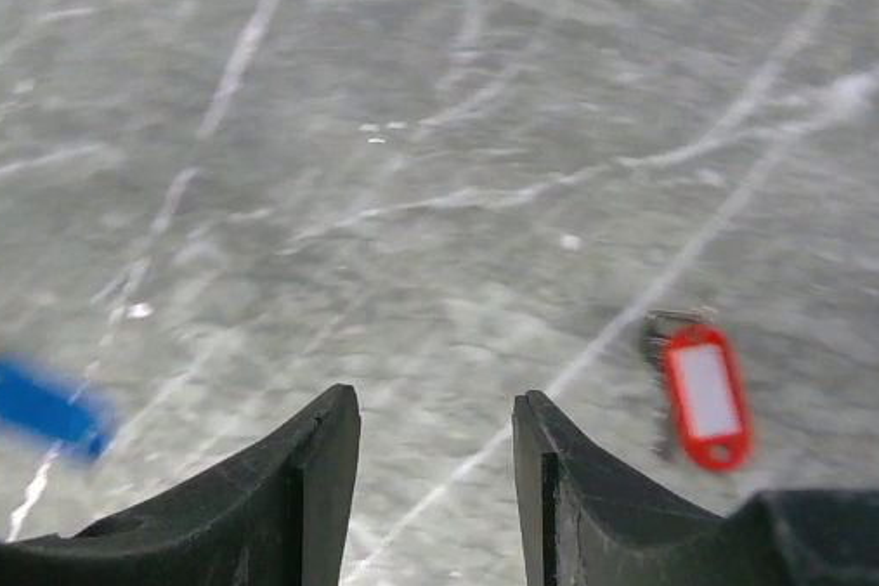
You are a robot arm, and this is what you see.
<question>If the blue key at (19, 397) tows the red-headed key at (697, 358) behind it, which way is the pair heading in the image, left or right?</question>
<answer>left</answer>
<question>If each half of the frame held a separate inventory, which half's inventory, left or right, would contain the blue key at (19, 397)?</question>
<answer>left</answer>
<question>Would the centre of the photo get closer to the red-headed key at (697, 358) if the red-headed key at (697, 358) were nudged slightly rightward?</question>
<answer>no</answer>
